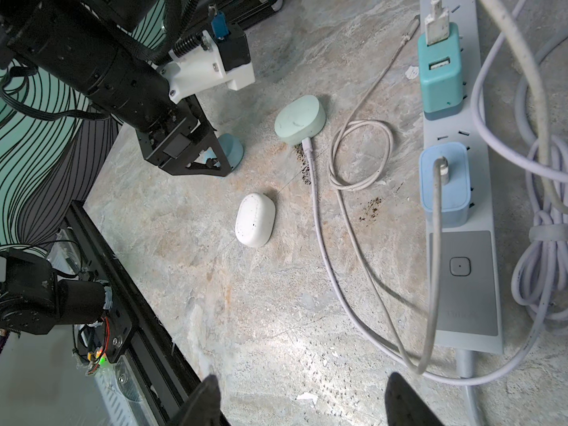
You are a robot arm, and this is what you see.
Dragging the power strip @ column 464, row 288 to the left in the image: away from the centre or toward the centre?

toward the centre

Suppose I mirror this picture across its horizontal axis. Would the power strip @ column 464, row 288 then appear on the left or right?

right

